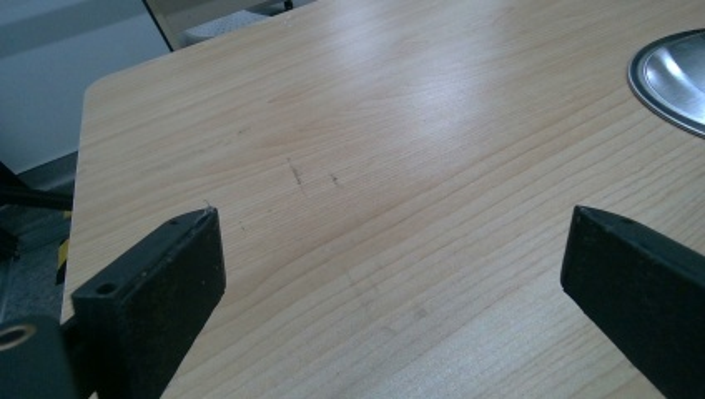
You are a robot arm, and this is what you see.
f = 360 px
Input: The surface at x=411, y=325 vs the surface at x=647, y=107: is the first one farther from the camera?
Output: nope
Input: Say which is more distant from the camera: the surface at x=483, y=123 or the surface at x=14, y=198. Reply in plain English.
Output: Of the pair the surface at x=483, y=123 and the surface at x=14, y=198, the one farther out is the surface at x=14, y=198.
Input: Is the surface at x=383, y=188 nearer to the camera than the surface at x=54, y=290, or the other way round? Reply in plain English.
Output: In this photo, of the surface at x=54, y=290 and the surface at x=383, y=188, the one closer to the camera is the surface at x=383, y=188.
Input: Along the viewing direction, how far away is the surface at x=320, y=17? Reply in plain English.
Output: Measured from the camera, the surface at x=320, y=17 is 0.409 m away.
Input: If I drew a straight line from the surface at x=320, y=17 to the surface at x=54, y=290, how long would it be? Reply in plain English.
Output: The Euclidean distance from the surface at x=320, y=17 to the surface at x=54, y=290 measures 1.021 m.
